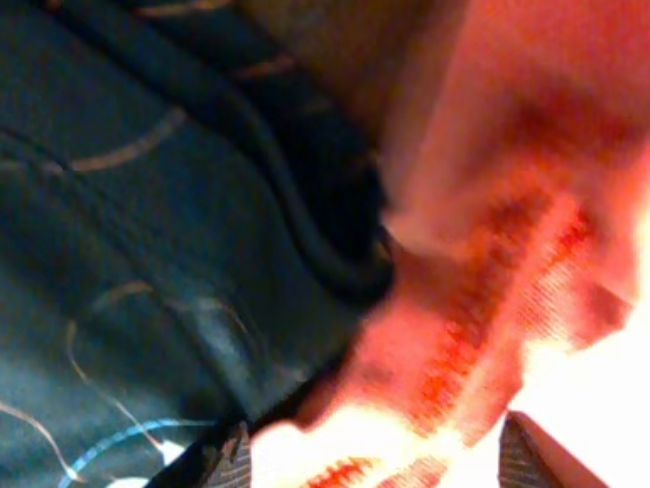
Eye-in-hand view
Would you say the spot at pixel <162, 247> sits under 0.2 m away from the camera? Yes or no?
yes
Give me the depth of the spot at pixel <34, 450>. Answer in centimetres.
9.7 cm
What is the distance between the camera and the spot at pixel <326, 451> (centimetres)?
9.8 cm
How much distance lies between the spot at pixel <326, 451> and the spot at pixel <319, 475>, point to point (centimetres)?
0.6 cm
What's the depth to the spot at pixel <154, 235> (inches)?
3.2 in
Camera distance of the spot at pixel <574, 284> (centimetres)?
8.3 cm
